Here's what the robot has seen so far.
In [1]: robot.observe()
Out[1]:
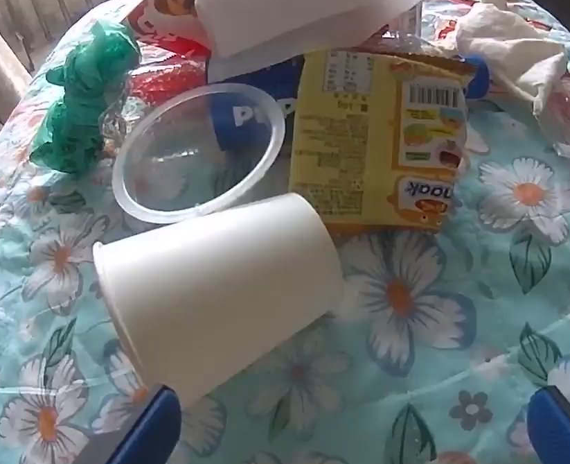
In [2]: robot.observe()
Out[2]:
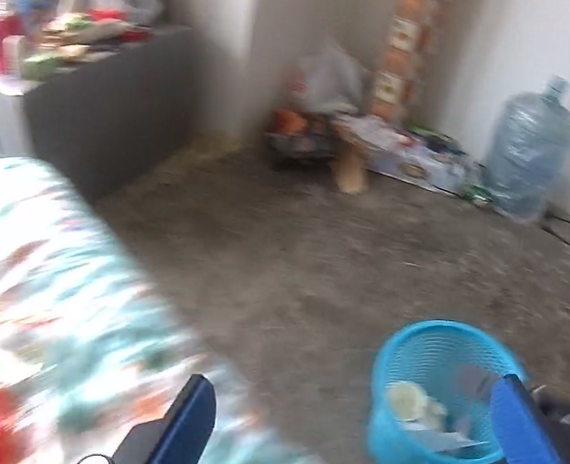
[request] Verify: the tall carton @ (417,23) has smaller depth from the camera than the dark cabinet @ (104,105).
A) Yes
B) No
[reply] B
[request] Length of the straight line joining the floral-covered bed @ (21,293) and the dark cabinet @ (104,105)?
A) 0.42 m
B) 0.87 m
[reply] B
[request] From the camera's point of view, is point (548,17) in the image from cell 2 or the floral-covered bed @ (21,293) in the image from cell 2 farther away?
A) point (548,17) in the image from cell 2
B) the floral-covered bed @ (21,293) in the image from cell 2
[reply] A
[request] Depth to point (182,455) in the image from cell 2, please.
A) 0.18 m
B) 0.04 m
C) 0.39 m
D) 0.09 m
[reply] D
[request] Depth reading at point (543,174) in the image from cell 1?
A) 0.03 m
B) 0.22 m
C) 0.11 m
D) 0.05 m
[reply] B
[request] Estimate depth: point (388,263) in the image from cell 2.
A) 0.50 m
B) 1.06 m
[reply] B
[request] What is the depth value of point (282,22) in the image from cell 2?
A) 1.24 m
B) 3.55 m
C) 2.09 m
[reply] A
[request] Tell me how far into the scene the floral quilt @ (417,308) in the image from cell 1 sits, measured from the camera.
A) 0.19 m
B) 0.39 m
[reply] A
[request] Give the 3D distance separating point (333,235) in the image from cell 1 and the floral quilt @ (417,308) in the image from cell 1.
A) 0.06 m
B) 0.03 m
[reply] A
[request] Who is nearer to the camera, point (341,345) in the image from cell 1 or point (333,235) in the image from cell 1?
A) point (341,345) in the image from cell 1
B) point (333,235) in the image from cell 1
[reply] A
